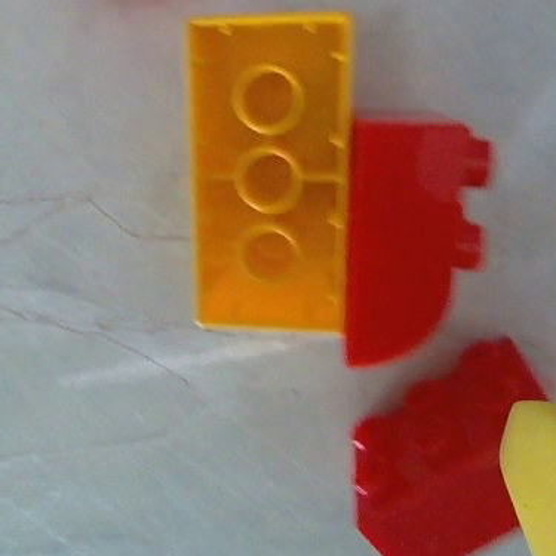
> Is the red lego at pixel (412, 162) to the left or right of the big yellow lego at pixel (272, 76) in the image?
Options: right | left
right
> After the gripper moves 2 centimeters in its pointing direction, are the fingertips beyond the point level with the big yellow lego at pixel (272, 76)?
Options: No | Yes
No
